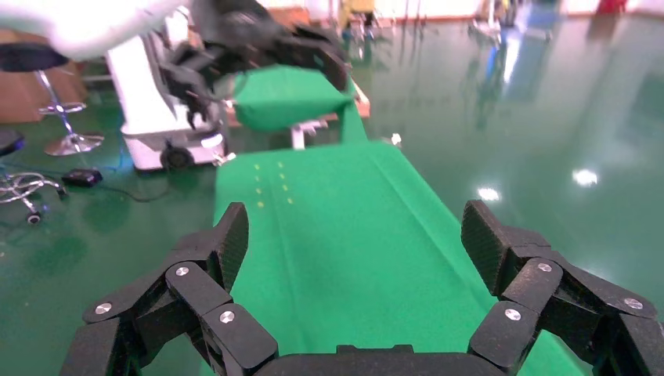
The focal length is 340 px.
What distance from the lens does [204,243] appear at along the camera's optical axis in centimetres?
11.5

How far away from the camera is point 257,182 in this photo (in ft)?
3.322

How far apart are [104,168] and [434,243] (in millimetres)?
2255

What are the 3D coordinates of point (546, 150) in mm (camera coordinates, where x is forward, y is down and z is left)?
(2310, -280, -1449)

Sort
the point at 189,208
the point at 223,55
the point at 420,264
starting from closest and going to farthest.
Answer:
1. the point at 223,55
2. the point at 420,264
3. the point at 189,208

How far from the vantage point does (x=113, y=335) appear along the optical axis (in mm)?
78

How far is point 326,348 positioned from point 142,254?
132.9 centimetres

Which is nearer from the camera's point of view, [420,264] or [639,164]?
[420,264]

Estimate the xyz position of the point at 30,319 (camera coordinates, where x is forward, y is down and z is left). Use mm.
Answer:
(1324, 501, 1186)

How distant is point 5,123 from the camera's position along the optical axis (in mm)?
2782

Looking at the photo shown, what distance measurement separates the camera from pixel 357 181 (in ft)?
3.248

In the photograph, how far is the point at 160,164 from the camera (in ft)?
6.974

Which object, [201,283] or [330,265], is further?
[330,265]

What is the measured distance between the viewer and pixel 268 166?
3.556 ft

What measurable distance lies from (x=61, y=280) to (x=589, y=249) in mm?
2410

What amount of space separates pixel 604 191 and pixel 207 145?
2.365 metres

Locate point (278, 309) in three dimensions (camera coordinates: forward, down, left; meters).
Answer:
(0.659, 0.228, 0.108)

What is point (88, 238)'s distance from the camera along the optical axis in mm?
1681

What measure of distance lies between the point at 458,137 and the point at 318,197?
1.881 metres

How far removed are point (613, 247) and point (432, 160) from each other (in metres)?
1.057

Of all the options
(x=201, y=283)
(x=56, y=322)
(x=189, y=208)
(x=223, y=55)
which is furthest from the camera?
(x=189, y=208)

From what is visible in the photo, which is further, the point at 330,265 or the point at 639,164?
the point at 639,164

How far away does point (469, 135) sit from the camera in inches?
98.93
